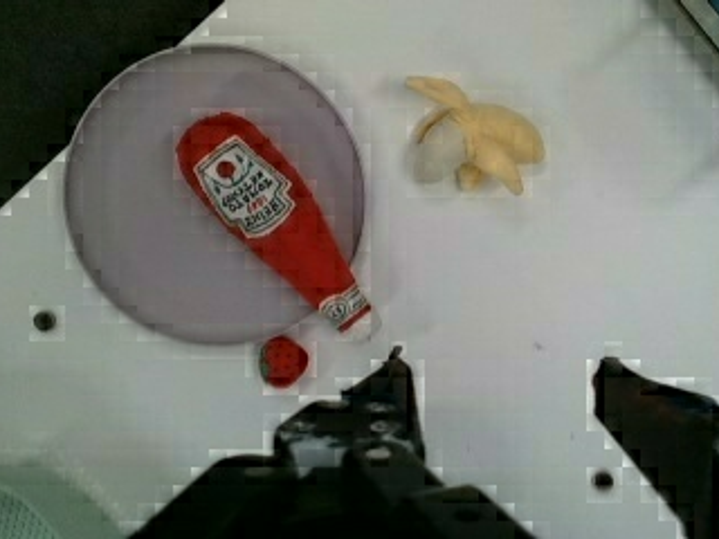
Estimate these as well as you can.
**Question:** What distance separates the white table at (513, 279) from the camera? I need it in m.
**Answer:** About 0.566 m

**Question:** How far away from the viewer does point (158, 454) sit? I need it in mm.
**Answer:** About 567 mm

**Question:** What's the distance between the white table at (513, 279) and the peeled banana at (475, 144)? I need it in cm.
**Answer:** About 11.4 cm

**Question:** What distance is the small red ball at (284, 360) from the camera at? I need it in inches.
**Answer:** About 22.1 in

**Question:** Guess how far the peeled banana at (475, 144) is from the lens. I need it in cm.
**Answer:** About 55.0 cm

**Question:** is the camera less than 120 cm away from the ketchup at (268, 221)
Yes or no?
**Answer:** Yes

